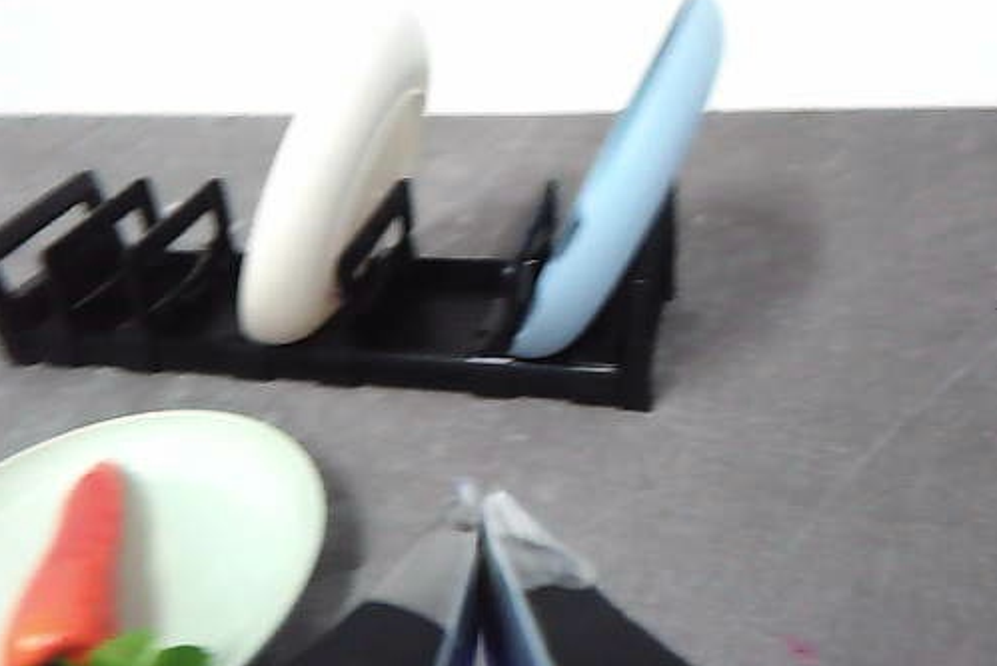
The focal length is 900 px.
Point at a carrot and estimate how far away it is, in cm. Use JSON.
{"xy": [64, 615], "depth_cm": 34.1}
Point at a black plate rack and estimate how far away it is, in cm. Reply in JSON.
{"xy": [144, 305], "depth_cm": 52.7}
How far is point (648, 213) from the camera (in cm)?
38.7
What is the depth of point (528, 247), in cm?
46.8
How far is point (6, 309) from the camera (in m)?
0.548
